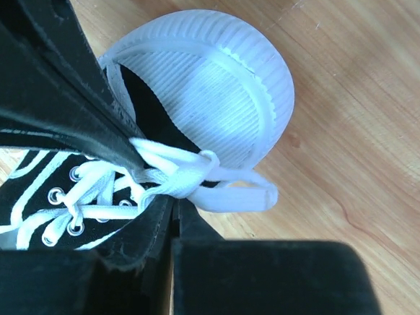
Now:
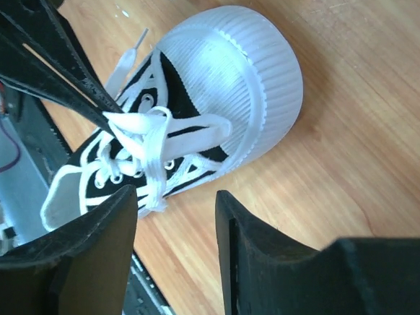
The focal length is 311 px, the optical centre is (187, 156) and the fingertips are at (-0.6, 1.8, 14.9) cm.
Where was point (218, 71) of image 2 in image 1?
[217, 91]
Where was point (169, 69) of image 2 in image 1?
[140, 87]
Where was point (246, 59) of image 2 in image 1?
[253, 77]
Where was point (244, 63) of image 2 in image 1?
[251, 81]
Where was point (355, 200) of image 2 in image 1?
[333, 196]
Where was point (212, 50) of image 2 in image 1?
[209, 67]
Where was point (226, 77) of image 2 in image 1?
[228, 98]
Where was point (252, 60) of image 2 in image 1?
[260, 77]
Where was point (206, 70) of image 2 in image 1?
[200, 90]
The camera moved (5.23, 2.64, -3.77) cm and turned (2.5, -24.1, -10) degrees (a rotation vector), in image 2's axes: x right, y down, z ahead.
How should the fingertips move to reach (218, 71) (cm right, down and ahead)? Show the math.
Match in image 1: (217, 91)
Lens distortion: small
With the camera's turn undone = (217, 91) rotated by (-2.5, 24.1, 10) degrees = (374, 116)
Shift in x = 374 - 218 = 156 px
Pixels from centre = 374 - 187 = 187 px
Depth = (focal length × move right - pixels from centre × move ahead) / shift = (311 × 5.23 - 187 × (-3.77)) / 156 = (1626.53 - (-704.99)) / 156 = 2331.52 / 156 = 14.9 cm
Right of the camera = (x - centre x) × depth / focal length = (218 - 187) × 14.9 / 311 = 1.5 cm
Down from the camera = (y - centre y) × depth / focal length = (71 - 156) × 14.9 / 311 = -4.1 cm
Offset = (right, down, depth) - fingertips = (1.5, -4.1, 14.9) - (-0.6, 1.8, 14.9) = (2.1, -5.9, 0.0) cm
Between the fingers? no
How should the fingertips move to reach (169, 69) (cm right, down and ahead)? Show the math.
Match in image 1: (140, 87)
Lens distortion: small
With the camera's turn undone = (140, 87) rotated by (-2.5, 24.1, 10) degrees = (285, 104)
Shift in x = 285 - 169 = 116 px
Pixels from centre = 285 - 187 = 98 px
Depth = (focal length × move right - pixels from centre × move ahead) / shift = (311 × 5.23 - 98 × (-3.77)) / 116 = (1626.53 - (-369.46)) / 116 = 1995.99 / 116 = 17.2 cm
Right of the camera = (x - centre x) × depth / focal length = (169 - 187) × 17.2 / 311 = -1.0 cm
Down from the camera = (y - centre y) × depth / focal length = (69 - 156) × 17.2 / 311 = -4.8 cm
Offset = (right, down, depth) - fingertips = (-1.0, -4.8, 17.2) - (-0.6, 1.8, 14.9) = (-0.4, -6.6, 2.3) cm
Between the fingers? no
